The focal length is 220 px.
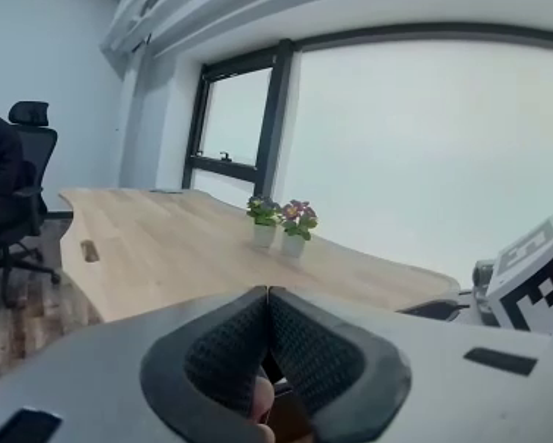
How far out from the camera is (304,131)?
1.226 m

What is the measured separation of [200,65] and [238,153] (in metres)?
0.932

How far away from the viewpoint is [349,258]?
0.670 metres

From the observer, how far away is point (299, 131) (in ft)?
4.078

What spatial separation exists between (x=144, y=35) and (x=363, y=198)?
2.179m

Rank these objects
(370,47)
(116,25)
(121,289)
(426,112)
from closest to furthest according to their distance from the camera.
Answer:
(121,289) → (426,112) → (370,47) → (116,25)

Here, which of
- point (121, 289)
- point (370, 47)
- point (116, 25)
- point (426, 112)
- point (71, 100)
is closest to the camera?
point (121, 289)

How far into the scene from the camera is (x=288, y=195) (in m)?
1.351

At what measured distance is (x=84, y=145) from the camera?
1.801 meters

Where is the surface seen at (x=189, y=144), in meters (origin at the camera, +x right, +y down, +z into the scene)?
(-0.752, -0.655, 1.750)

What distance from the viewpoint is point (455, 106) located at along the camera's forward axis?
0.759m

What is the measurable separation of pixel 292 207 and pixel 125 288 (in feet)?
1.427

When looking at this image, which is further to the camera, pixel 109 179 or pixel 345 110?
pixel 109 179

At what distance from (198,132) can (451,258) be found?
1934mm

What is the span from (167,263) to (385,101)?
3.730ft

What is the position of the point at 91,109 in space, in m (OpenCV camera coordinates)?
(-1.984, -1.129, 1.715)

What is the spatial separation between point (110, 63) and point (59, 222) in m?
1.837

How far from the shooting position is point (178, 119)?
1.601m

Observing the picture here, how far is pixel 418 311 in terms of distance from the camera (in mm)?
203

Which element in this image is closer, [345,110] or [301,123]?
[345,110]

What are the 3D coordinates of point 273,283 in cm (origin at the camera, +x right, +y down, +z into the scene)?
(-0.5, 13.1, 46.5)

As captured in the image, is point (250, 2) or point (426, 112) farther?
point (250, 2)

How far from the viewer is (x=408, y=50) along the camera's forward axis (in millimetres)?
811
